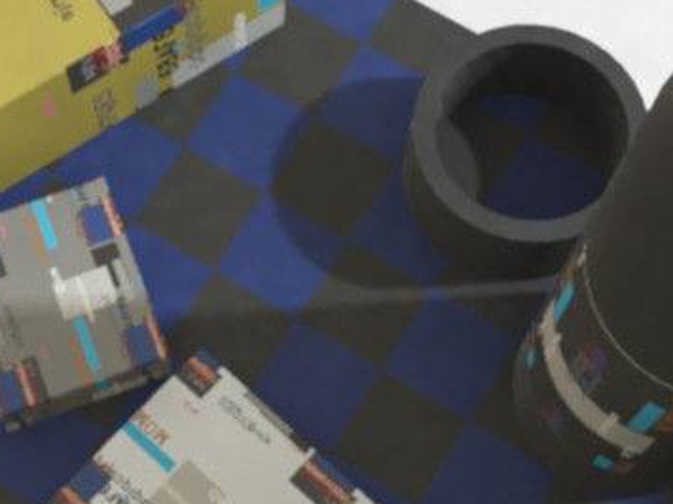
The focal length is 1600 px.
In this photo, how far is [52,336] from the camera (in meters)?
0.623

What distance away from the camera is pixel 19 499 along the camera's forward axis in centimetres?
62.7

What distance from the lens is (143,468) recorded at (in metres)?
0.622

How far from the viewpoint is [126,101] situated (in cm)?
67.0

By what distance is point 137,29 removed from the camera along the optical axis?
62.2 centimetres

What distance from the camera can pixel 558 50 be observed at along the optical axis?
2.135ft
